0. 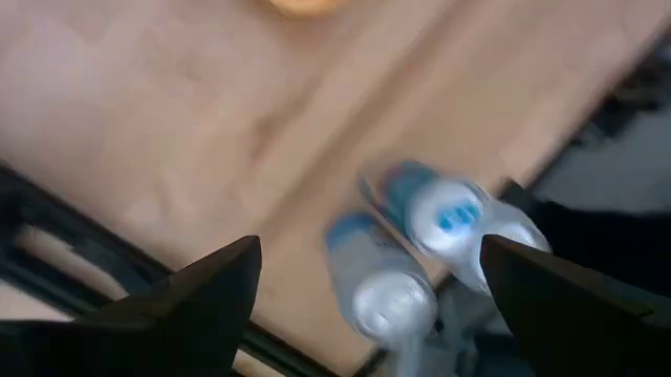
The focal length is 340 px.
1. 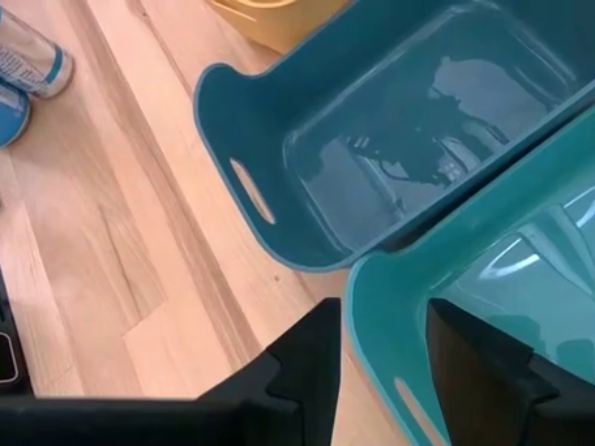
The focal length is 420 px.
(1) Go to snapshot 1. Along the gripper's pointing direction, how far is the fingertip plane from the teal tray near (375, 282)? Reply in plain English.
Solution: The approach-axis offset between the TCP and the teal tray near (375, 282) is 3.1 in.
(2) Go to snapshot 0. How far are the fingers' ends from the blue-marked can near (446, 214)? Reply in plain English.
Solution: The Euclidean distance from the gripper fingertips to the blue-marked can near (446, 214) is 4.1 in.
